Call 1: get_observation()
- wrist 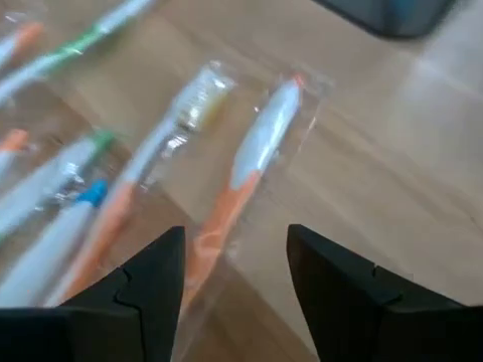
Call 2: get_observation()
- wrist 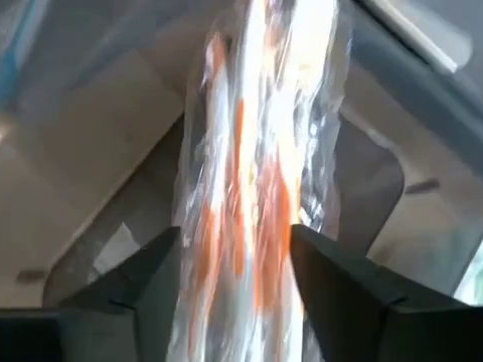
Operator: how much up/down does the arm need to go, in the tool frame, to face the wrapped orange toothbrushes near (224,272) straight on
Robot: down: 1.1 cm
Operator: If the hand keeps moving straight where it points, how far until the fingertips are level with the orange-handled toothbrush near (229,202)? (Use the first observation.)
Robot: 2.4 cm
